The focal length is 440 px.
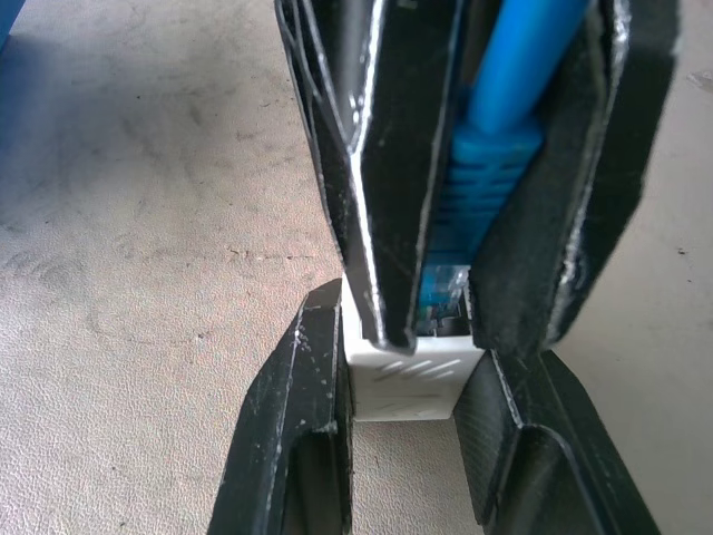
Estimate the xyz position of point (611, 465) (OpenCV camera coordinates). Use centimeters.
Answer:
(3.3, 2.6, 5.7)

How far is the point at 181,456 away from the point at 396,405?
0.043m

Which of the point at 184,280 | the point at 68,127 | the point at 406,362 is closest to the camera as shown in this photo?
the point at 406,362

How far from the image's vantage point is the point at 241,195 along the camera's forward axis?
11.9cm

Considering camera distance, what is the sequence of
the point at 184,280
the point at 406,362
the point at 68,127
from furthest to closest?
the point at 68,127 → the point at 184,280 → the point at 406,362

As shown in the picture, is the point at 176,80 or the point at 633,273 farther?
the point at 176,80

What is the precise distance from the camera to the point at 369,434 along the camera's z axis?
8.1cm

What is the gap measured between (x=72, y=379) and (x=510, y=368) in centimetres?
8.8

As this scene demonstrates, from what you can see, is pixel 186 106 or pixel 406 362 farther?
pixel 186 106

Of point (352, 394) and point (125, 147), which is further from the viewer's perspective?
point (125, 147)

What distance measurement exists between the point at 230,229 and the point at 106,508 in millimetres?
65

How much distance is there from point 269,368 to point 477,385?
0.119ft

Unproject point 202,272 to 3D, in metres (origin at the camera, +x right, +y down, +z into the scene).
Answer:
(-0.038, 0.001, 0.106)

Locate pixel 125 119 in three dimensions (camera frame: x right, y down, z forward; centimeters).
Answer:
(-7.0, -4.5, 13.0)

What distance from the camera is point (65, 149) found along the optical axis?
123mm

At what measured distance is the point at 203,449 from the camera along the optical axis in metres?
0.086

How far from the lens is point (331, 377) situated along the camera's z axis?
0.068 meters

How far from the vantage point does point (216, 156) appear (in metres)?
0.125

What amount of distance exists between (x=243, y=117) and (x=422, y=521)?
0.381 feet

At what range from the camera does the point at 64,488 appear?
8.2 centimetres

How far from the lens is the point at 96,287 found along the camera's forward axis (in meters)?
0.103

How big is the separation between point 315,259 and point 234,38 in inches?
3.71

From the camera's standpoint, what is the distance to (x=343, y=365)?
7.4cm
